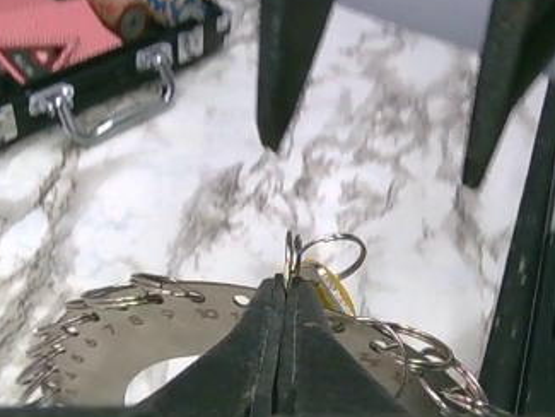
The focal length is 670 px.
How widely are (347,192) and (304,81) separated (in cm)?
31.4

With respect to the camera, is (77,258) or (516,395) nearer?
(516,395)

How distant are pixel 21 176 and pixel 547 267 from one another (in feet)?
1.230

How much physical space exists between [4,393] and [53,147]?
19.9 centimetres

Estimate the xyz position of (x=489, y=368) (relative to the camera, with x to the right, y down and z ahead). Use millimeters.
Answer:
(130, 98, 402)

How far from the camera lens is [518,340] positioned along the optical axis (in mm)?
423

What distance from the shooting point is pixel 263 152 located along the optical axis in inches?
20.52

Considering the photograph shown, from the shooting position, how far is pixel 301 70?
18.8 centimetres

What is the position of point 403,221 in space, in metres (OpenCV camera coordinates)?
(0.093, 0.009, 0.486)

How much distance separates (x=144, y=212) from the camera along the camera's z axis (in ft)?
1.500

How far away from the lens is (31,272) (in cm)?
40.7

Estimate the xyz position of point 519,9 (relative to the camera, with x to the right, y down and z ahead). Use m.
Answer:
(0.055, -0.045, 0.149)

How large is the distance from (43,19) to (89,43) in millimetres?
46

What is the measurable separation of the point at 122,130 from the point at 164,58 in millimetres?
71

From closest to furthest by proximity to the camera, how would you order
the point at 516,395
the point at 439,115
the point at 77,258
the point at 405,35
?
the point at 516,395 → the point at 77,258 → the point at 439,115 → the point at 405,35

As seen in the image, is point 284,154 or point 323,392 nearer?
point 323,392

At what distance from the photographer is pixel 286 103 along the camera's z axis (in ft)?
0.595

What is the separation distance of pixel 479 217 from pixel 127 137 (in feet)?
0.894

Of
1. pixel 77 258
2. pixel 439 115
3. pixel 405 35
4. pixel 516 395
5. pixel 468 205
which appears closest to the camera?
pixel 516 395

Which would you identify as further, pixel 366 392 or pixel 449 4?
pixel 449 4

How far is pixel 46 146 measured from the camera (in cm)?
49.0

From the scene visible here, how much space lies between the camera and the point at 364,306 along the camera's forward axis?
0.421m

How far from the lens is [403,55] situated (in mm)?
665
